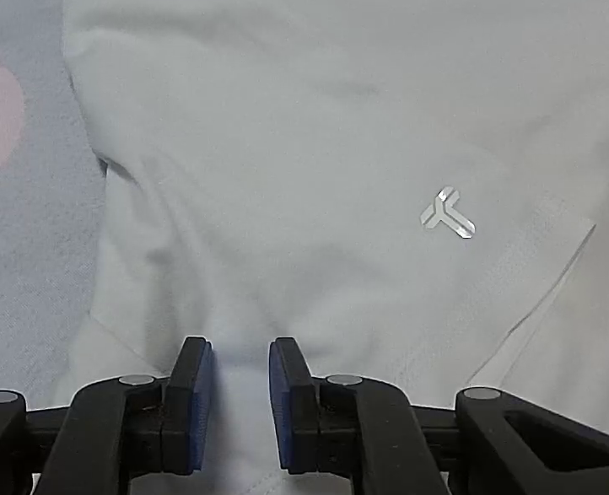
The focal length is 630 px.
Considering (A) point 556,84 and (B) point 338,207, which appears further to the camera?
(A) point 556,84

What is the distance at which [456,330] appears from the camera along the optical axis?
182 mm

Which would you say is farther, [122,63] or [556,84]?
[556,84]

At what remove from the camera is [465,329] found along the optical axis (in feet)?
0.597

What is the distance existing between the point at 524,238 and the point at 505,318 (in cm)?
2.9

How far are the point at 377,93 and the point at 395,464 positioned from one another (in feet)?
0.528

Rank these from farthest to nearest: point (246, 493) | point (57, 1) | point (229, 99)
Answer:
point (57, 1) > point (229, 99) > point (246, 493)

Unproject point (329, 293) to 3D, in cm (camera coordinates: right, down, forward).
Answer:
(0.7, 1.3, 18.2)

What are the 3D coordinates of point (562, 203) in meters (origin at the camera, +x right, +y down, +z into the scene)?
(0.089, -0.014, 0.205)

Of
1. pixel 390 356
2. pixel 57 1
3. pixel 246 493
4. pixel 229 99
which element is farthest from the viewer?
pixel 57 1

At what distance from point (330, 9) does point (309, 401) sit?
0.172 m

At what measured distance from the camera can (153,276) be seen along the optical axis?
16.7cm

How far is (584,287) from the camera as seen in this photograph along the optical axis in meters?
0.192

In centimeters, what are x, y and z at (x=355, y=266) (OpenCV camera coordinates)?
(1.5, 0.6, 18.7)

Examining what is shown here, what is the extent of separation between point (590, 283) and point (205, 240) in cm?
12.4

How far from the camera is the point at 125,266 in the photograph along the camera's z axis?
16.7 centimetres

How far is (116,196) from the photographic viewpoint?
0.177 meters

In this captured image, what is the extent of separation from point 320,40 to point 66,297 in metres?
0.128

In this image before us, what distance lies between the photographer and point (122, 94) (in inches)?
7.49

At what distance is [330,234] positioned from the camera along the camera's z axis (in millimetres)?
190

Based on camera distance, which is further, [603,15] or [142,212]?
[603,15]

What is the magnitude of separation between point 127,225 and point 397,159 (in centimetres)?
9.0

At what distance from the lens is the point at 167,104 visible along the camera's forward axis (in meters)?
0.193
